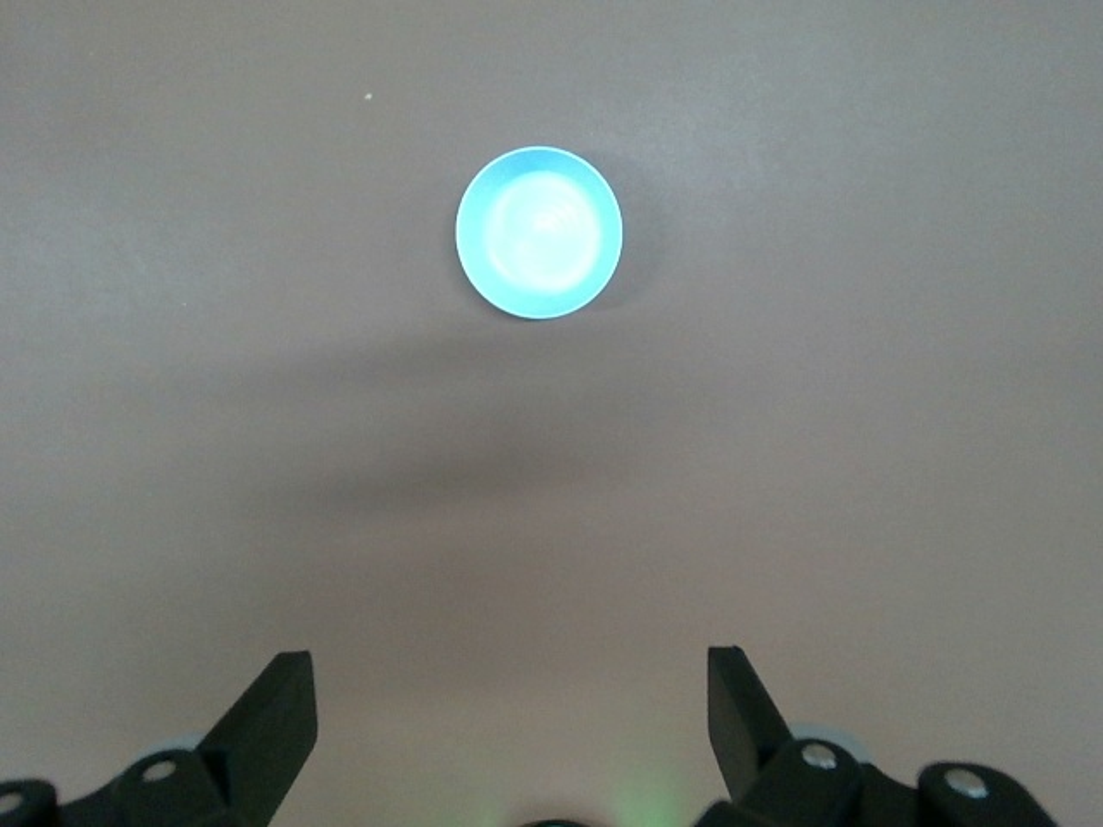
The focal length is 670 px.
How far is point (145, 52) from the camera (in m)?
0.498
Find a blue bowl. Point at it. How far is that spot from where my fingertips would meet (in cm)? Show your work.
Where the fingertips would meet: pixel (511, 659), depth: about 16.4 cm
Blue bowl: pixel (538, 233), depth: about 51.4 cm
Ahead = object depth - fingertip depth = 51.4 - 16.4 = 35.0 cm
Right of the fingertips: about -0.3 cm
Down from the fingertips: about -20.1 cm
Distance = sqrt(ahead^2 + right^2 + down^2) = sqrt(35.0^2 + (-0.3)^2 + (-20.1)^2) = 40.4 cm
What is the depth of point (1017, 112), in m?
0.484
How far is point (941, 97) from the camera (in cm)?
48.3
